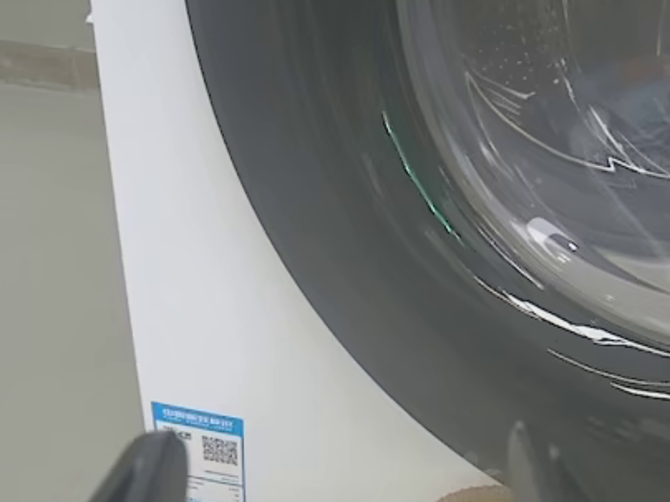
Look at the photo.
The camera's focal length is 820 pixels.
What's the distance from my viewpoint to the point at 574,202? Tell me briefly.
I'd say 17.2 inches.
Depth to the point at 244,428, please. Tell me briefly.
About 21.7 inches.
The point at 574,202 and the point at 277,224: distance? Tell me briefly.
approx 6.3 inches
In this photo, does the point at 423,40 lie less than 30 inches from the point the shot was taken from?
Yes
How far does the camera sit from the point at 310,368? Tell me briefly.
About 20.4 inches from the camera.
Tell me the distance between the point at 120,65 and the point at 244,428. Tell me briefly.
Roughly 10.0 inches.
